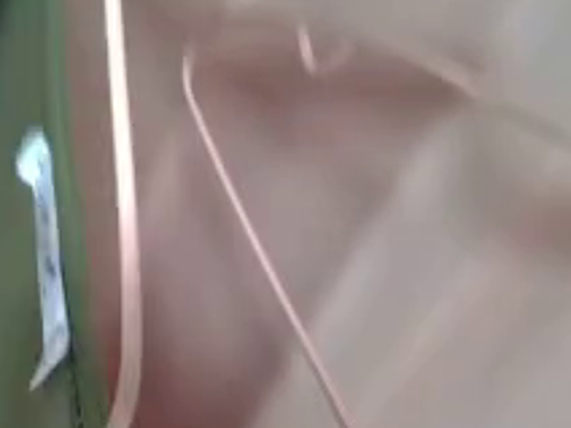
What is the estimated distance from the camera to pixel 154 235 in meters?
0.486

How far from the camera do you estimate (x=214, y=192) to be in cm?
47.0

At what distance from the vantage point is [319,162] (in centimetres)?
46.5

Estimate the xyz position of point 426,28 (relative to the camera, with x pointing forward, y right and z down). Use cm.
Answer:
(42.3, 6.5, -8.5)

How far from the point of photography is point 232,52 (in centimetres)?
41.7

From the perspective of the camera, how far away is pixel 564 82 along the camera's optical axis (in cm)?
44.2

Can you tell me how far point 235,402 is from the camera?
58.1cm

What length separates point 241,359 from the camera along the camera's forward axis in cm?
55.6

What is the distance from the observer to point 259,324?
21.15 inches

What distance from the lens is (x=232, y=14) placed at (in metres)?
0.404
